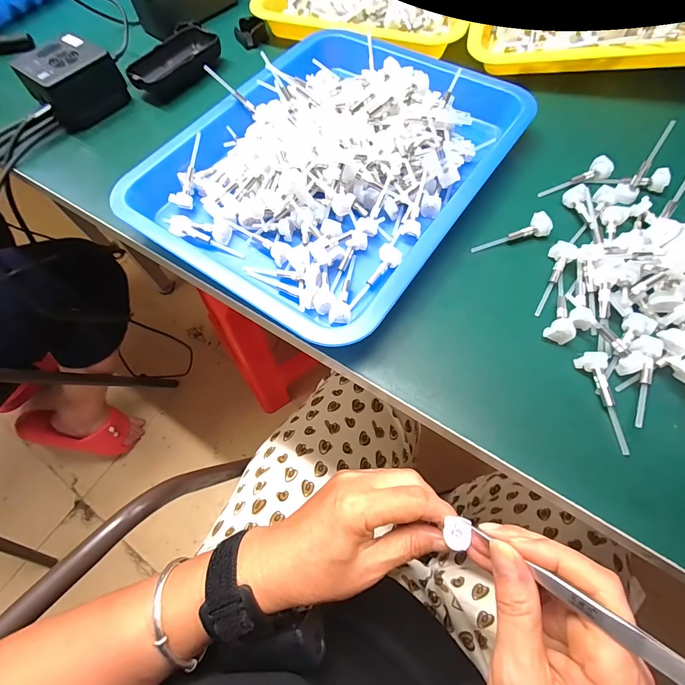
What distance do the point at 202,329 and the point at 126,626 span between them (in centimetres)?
97.8

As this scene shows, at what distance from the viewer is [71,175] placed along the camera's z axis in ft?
1.24

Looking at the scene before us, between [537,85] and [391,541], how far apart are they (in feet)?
1.60

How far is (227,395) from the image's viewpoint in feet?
3.39

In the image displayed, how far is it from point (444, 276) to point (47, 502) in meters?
1.28

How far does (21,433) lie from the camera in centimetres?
84.6

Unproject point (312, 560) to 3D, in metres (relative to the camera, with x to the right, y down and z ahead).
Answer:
(-0.018, 0.132, 0.220)

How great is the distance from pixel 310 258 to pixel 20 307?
594 mm

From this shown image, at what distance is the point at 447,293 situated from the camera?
285mm

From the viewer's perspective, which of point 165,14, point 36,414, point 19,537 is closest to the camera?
point 165,14

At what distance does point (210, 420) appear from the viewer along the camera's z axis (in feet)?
3.35

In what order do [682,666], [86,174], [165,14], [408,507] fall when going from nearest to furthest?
[682,666], [408,507], [86,174], [165,14]

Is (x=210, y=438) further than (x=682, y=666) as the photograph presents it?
Yes

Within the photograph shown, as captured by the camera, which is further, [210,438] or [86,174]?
[210,438]

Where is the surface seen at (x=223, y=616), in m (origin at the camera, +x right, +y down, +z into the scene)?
(-0.072, 0.167, 0.221)

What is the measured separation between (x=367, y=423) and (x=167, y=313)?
1.00 metres

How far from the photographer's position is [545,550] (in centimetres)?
18.8

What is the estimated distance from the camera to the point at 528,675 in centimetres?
17.3

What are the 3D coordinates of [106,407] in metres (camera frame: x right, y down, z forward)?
(-0.564, 0.155, 0.871)

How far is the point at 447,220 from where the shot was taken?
0.918 feet

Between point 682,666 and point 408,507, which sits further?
point 408,507

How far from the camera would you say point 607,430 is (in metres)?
0.24

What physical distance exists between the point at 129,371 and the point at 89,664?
856 millimetres
